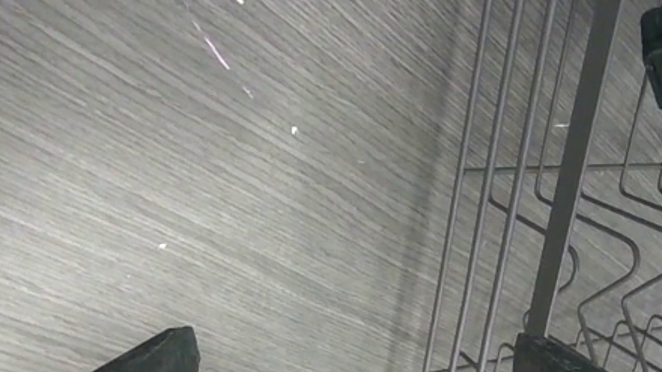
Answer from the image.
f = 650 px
The TCP must translate sideways to align with the rack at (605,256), by 154 millimeters to the right.
Counting only the direction the gripper points, the rack is ahead of the jaw tips by 180 millimeters.
